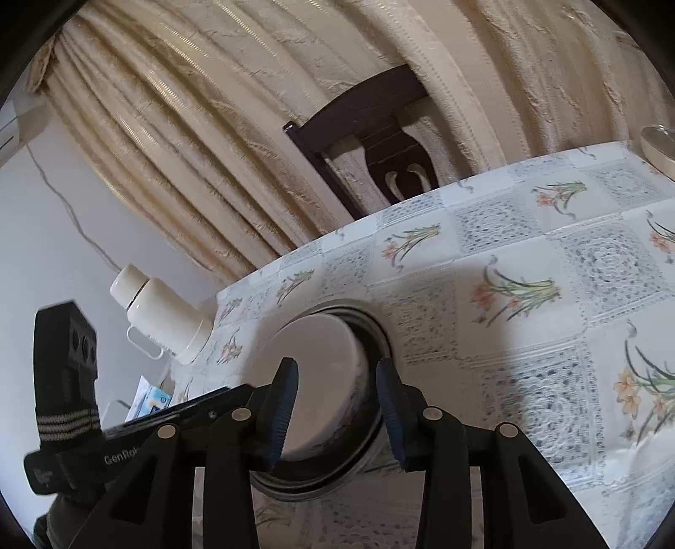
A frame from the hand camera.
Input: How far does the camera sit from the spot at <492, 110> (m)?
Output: 0.317 m
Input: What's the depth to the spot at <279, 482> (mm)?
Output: 134 mm
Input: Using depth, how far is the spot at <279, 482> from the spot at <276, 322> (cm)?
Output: 25.5 cm
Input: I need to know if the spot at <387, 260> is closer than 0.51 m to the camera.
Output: yes
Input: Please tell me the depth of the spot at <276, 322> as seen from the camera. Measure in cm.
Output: 36.9 cm
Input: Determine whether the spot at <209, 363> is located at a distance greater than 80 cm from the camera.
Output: no
